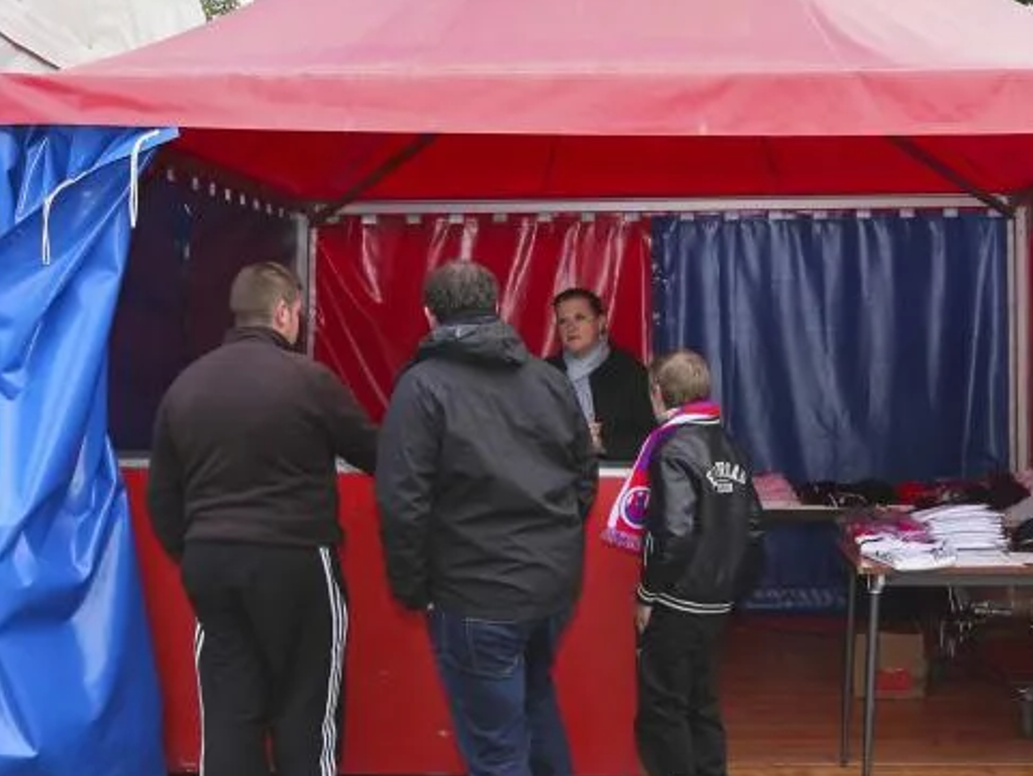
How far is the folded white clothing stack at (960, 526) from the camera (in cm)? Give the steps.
Edges: (913, 519), (1002, 518)
Actual span ≈ 26.6 cm
Apparent span = √((1002 − 913)² + (519 − 518)²) = 89 px
Focal length ≈ 1500 px
Depth = focal length × actual span / apparent span = 1500 × 26.6 / 89 = 448.3 cm
